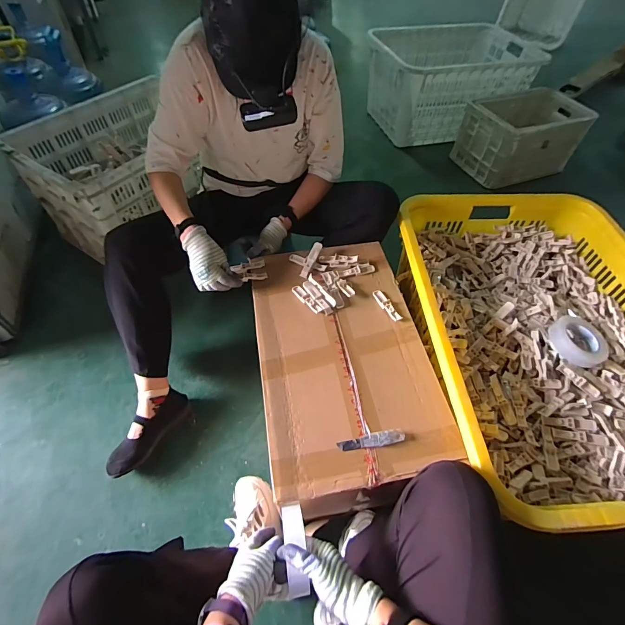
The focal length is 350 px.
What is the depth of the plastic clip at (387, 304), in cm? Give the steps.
Edge pixels: (375, 290), (398, 321)
Real size across the line of sight ≈ 9.2 cm
Size in pixels = sqrt((398 - 375)^2 + (321 - 290)^2) = 39 px
Depth = focal length * real size / size in pixels = 350 * 9.2 / 39 = 82.6 cm
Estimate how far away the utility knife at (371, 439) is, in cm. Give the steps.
Edge pixels: (338, 447), (406, 434)
Real size across the line of sight ≈ 12.7 cm
Size in pixels = sqrt((406 - 338)^2 + (447 - 434)^2) = 69 px
Depth = focal length * real size / size in pixels = 350 * 12.7 / 69 = 64.4 cm
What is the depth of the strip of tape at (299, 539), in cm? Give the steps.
Edge pixels: (291, 503), (299, 598)
Real size across the line of sight ≈ 15.1 cm
Size in pixels = sqrt((299 - 291)^2 + (598 - 503)^2) = 95 px
Depth = focal length * real size / size in pixels = 350 * 15.1 / 95 = 55.6 cm
